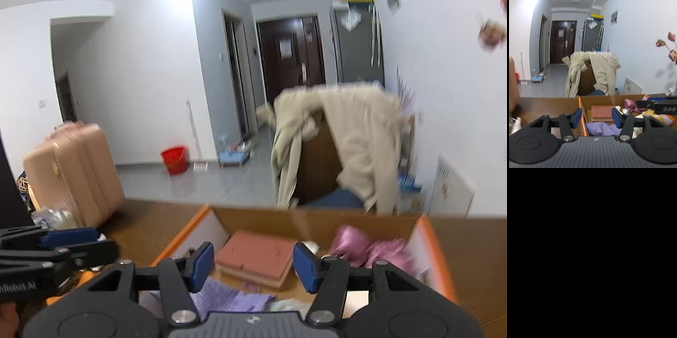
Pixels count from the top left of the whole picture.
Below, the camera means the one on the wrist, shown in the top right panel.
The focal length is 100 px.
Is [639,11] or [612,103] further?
[639,11]

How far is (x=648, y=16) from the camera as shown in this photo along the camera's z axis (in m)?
0.821

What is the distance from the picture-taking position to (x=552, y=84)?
229.4 cm

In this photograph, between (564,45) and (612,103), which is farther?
(564,45)

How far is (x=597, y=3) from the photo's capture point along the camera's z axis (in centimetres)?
244.9

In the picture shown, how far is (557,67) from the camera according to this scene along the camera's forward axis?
374.7 cm

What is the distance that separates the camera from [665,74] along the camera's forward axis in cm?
72.8

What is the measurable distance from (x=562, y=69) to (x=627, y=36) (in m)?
2.838

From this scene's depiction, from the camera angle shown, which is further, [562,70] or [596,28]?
[562,70]

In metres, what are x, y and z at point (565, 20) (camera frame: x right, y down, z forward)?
(-1.287, -2.863, 3.582)

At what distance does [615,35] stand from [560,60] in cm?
317.9

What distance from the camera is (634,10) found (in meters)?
1.070

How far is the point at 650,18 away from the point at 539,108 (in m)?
1.368

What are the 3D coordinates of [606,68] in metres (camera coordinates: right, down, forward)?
(0.140, -0.159, 0.981)

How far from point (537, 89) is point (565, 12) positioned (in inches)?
143.92

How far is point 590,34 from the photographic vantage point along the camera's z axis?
8.406 ft

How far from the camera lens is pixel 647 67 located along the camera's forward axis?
998 mm
